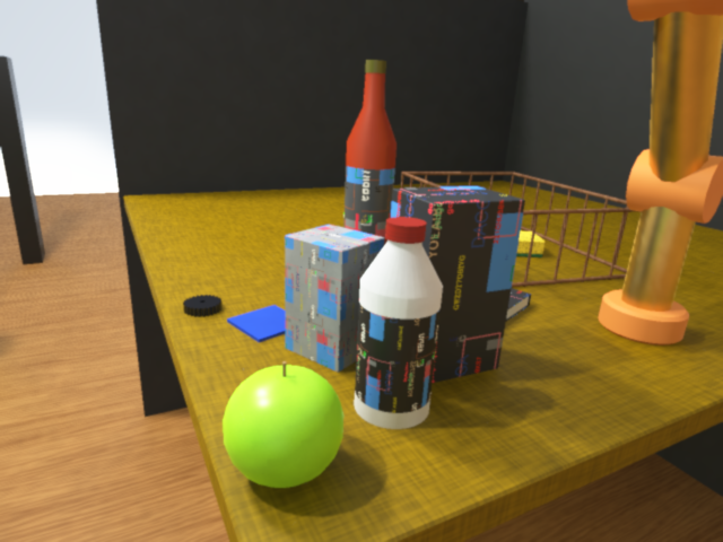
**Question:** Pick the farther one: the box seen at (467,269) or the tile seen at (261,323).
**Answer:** The farther one is the tile.

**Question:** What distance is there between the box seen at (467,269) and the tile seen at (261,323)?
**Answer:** Roughly 24.5 cm in a straight line.

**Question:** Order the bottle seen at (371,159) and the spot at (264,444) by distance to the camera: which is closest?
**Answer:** It looks like the spot at (264,444) is nearer.

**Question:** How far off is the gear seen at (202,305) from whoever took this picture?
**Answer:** About 57.2 cm.

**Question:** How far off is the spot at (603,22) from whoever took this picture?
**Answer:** Roughly 133.4 cm.

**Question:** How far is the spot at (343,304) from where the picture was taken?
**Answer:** Depth: 44.6 cm.

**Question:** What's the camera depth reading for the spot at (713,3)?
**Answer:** Roughly 38.7 cm from the viewpoint.

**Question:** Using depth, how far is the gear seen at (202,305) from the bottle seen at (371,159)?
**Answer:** Roughly 32.1 cm.

